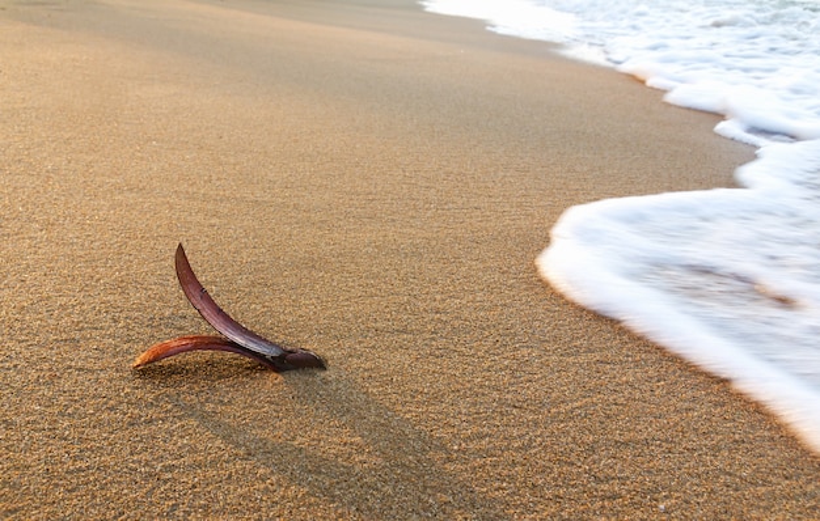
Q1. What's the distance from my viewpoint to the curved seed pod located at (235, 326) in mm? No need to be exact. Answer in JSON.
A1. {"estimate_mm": 526}

